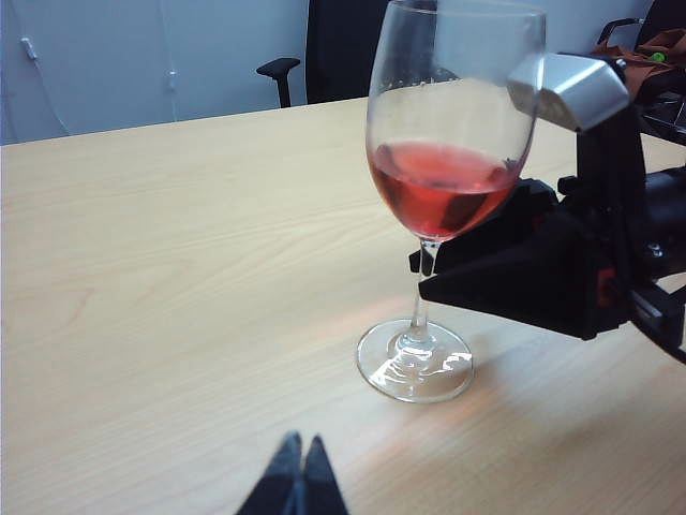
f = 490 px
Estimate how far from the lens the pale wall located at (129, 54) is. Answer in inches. 66.0 in
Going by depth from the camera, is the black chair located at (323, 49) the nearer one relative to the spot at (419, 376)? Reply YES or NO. NO
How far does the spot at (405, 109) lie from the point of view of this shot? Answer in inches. 7.6 in
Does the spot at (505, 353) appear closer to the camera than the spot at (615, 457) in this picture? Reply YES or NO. NO
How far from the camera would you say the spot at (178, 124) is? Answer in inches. 27.9 in
